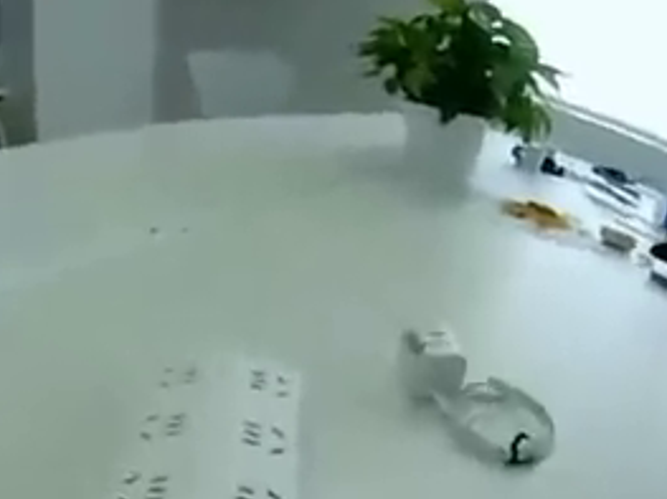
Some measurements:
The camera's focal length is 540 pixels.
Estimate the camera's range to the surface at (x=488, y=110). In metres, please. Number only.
0.843
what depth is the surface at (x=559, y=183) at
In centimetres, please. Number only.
116.8
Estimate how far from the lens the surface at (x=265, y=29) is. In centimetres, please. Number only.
293.9
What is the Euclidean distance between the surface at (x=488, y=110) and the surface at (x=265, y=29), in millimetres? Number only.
2430
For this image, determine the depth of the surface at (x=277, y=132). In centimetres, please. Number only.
114.5
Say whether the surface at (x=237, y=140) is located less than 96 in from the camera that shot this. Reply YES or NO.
YES
